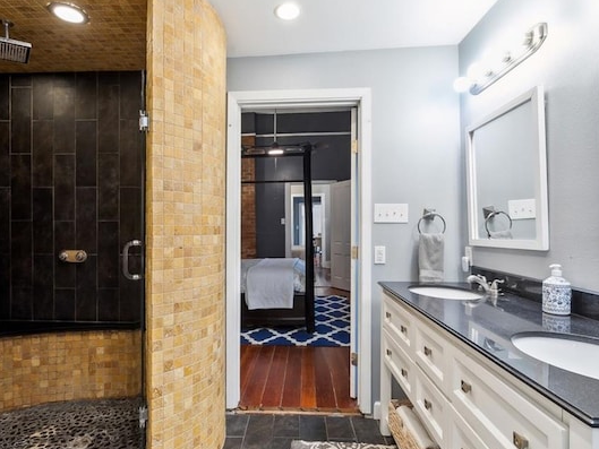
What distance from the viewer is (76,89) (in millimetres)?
2164

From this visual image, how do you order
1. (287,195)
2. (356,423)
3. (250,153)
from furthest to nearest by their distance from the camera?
(287,195) > (250,153) > (356,423)

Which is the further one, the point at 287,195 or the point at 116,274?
the point at 287,195

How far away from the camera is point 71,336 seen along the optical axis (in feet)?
6.61

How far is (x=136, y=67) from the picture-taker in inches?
84.1

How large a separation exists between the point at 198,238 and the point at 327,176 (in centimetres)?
468

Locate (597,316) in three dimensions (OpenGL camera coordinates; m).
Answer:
(1.06, -0.33, -1.15)

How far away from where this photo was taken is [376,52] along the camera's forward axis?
6.81 feet

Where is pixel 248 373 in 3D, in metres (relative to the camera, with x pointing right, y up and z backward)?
(-0.43, -1.24, -2.51)

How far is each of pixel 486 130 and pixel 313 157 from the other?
4.21 meters

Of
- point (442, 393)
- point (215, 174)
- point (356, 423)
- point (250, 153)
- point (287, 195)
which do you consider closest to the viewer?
point (442, 393)

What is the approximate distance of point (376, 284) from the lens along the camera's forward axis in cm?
205

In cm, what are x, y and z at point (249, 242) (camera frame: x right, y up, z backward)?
(-93, -33, -556)

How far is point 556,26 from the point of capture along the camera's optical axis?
4.51 ft

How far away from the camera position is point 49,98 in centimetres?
214

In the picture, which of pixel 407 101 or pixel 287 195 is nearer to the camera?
pixel 407 101

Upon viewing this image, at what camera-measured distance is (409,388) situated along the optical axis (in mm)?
1446

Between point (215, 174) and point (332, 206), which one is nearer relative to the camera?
point (215, 174)

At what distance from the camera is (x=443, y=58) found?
207 cm

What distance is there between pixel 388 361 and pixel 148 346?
126 centimetres

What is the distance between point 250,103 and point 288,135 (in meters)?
2.68

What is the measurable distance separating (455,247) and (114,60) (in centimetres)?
261

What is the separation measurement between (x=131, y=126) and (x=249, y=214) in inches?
134
